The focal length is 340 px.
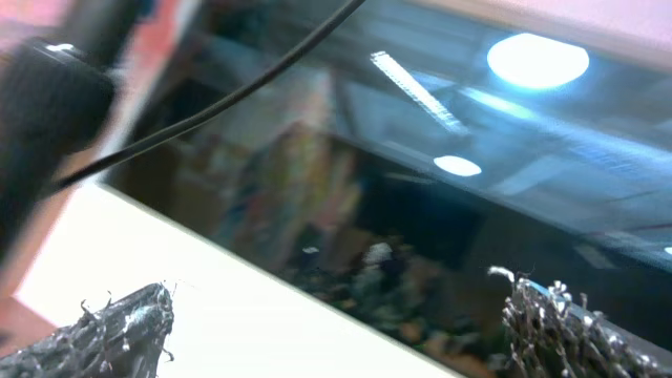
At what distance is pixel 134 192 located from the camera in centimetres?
101.9

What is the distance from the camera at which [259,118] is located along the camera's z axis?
3.225ft

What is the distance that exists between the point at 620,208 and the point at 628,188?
5.3 cm

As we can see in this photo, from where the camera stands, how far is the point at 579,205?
33.80 inches

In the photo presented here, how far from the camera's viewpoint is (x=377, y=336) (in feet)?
2.678

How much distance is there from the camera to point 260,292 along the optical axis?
87.6cm

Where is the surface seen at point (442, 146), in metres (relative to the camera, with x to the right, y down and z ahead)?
(0.297, -0.111, 0.920)

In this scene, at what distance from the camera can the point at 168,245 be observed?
0.941 m

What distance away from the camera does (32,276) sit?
98.7cm

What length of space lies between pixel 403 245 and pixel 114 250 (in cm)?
81.0

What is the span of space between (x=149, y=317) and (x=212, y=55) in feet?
3.415

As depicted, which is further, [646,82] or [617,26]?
[646,82]

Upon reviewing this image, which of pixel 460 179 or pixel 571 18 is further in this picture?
pixel 460 179

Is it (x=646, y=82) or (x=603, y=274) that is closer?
(x=646, y=82)

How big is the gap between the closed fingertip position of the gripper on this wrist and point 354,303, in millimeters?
827

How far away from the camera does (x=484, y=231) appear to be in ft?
2.891

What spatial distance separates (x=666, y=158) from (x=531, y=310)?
1084 mm

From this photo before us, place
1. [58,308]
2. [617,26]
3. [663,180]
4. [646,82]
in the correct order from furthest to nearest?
[58,308] > [663,180] > [646,82] > [617,26]

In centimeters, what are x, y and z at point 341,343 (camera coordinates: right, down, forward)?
(2.2, 37.9, 82.2)

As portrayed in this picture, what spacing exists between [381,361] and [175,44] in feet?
3.399

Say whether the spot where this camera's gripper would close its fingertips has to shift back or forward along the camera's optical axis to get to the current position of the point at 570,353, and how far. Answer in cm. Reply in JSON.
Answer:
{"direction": "back", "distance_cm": 2.9}

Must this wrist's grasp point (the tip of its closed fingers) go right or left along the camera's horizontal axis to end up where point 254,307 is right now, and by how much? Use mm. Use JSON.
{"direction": "left", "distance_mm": 200}

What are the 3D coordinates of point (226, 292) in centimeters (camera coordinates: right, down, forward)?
(-27.9, 27.5, 88.9)

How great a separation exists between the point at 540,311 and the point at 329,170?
2.878 ft

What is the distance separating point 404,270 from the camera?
34.60 inches

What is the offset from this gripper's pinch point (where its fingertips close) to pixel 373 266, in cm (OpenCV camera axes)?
(10.6, 17.1, 79.5)

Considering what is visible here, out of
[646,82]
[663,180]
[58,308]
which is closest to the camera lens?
[646,82]
